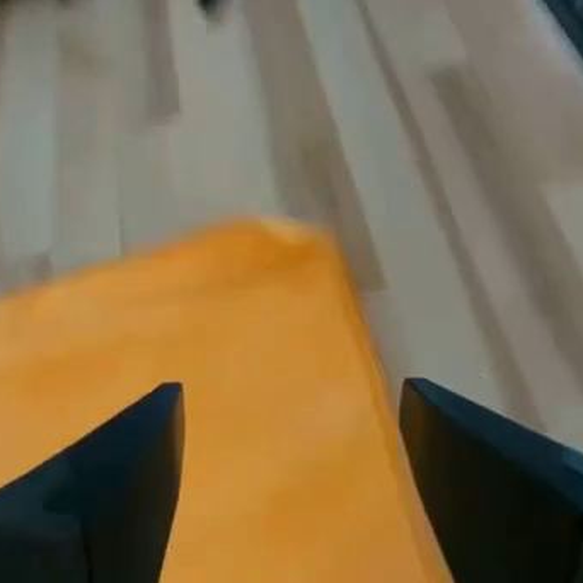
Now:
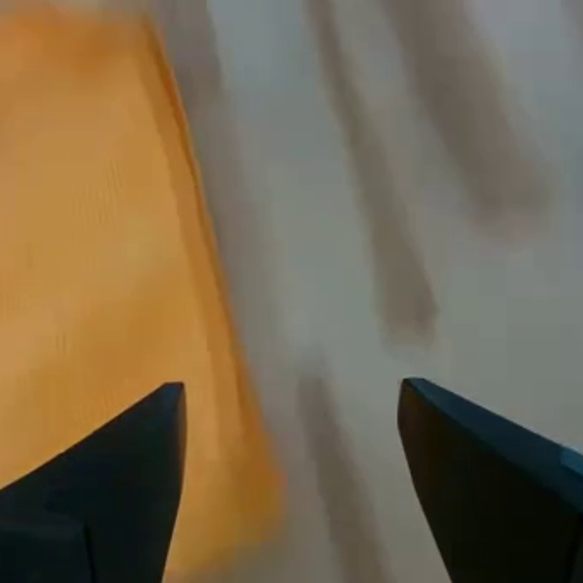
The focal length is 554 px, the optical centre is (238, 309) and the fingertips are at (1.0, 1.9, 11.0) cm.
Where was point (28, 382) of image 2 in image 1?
[258, 514]
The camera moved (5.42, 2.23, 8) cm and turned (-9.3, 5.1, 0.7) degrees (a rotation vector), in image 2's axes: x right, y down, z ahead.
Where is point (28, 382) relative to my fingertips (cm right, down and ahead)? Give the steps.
Match in image 1: (258, 514)
Lens distortion: small
Corrected for the turn = (258, 514) rotated by (9.3, -5.1, -0.7) degrees = (211, 417)
Disparity in x = 211 - 28 = 183 px
Pixels from centre = 211 - 238 = -27 px
Depth = (focal length × move right - pixels from centre × move ahead) / disparity = (554 × 5.42 - (-27) × 8) / 183 = (3002.68 - (-216)) / 183 = 3218.68 / 183 = 17.6 cm
Right of the camera = (x - centre x) × depth / focal length = (28 - 238) × 17.6 / 554 = -6.7 cm
Down from the camera = (y - centre y) × depth / focal length = (382 - 309) × 17.6 / 554 = 2.3 cm
Offset = (right, down, depth) - fingertips = (-6.7, 2.3, 17.6) - (1.0, 1.9, 11.0) = (-7.7, 0.4, 6.6) cm
If I closed now, would that point be between the fingertips? no
